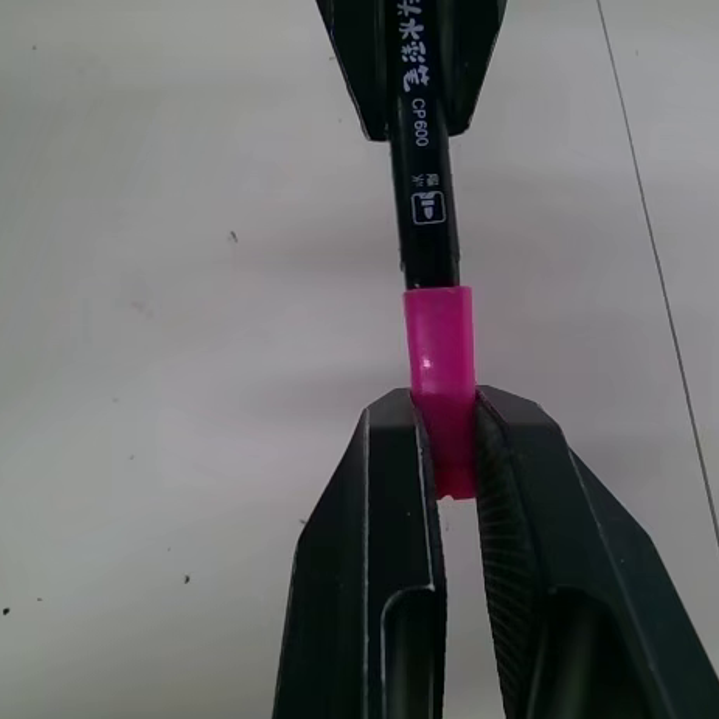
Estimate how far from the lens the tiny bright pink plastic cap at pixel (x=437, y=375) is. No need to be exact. The depth is 9cm.
